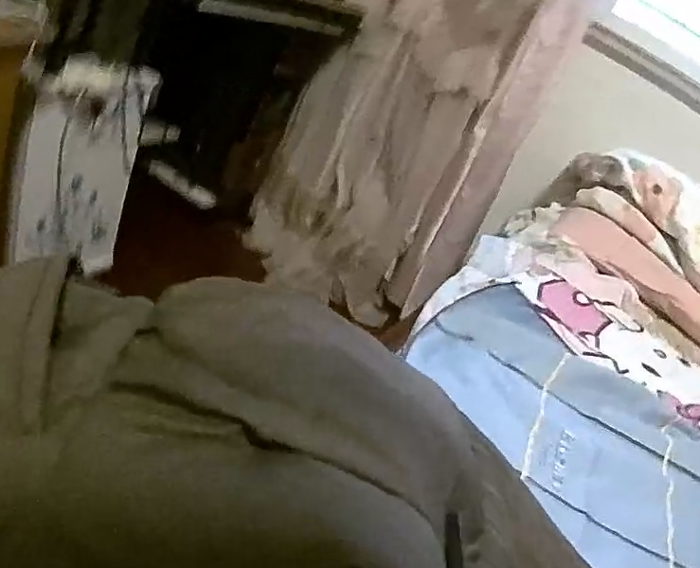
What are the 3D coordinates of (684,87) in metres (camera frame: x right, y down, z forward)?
(0.770, -0.507, 1.184)

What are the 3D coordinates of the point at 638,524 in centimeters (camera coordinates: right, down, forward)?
(24.7, 20.2, 42.7)

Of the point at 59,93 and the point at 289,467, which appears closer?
the point at 289,467

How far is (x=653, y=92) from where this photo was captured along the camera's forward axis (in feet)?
4.00

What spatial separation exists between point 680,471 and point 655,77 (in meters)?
1.05

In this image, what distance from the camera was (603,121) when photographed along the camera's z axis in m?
1.29

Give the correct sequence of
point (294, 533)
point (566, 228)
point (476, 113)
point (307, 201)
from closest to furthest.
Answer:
point (294, 533) < point (566, 228) < point (476, 113) < point (307, 201)

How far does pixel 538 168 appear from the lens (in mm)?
1387

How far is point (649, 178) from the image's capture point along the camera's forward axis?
3.229 ft

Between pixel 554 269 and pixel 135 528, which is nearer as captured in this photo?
pixel 135 528

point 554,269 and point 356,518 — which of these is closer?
point 356,518

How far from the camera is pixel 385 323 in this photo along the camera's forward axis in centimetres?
155.7

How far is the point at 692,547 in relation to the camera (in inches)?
16.73

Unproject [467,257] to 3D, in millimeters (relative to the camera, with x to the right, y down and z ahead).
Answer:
(297, -72, 1473)

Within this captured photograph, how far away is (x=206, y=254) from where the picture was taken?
150.1 centimetres

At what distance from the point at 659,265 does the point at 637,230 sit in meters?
0.08

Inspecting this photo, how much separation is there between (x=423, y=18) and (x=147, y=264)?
0.86 m

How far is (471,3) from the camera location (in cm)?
121.0

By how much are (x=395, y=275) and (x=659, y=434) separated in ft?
3.31

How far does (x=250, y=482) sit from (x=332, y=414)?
0.02m

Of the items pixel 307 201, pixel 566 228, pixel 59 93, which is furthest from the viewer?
pixel 307 201

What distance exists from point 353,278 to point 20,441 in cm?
145.2

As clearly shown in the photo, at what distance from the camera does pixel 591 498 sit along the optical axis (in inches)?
17.22
